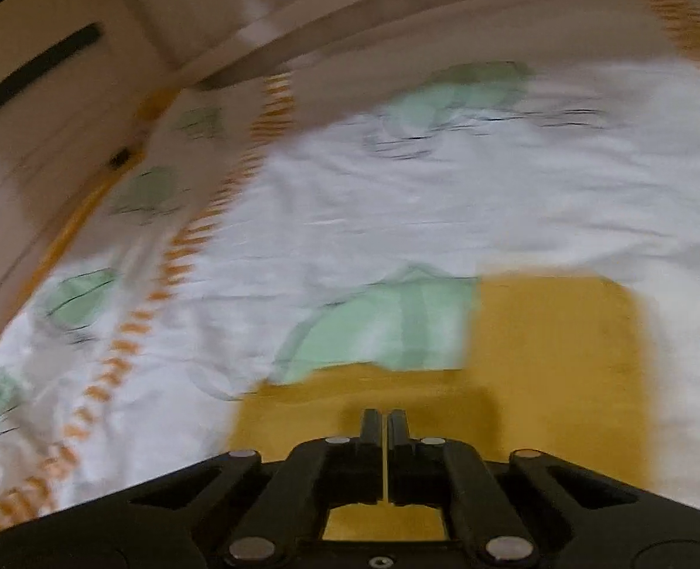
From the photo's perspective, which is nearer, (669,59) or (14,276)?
(669,59)

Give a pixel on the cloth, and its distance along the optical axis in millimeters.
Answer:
(555, 358), 249 millimeters

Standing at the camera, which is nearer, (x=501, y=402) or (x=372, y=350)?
(x=501, y=402)

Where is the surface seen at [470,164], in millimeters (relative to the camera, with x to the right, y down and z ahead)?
(130, -134, 458)

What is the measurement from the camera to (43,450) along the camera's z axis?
0.466 m

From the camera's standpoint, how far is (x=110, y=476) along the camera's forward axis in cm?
37.6

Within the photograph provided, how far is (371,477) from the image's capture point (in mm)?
93

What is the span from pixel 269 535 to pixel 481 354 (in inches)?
9.88

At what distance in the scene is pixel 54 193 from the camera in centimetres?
89.8

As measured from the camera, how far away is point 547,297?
0.916ft

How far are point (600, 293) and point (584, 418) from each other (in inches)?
3.58

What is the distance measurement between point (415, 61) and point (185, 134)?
0.535 metres

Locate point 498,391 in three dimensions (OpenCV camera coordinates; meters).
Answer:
(0.093, 0.067, 0.259)

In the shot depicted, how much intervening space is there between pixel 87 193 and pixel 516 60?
3.330 feet

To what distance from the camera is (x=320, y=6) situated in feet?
2.915

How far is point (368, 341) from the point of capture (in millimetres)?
352

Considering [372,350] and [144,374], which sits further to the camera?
[144,374]

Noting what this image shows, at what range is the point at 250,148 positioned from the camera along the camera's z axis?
86.9 cm
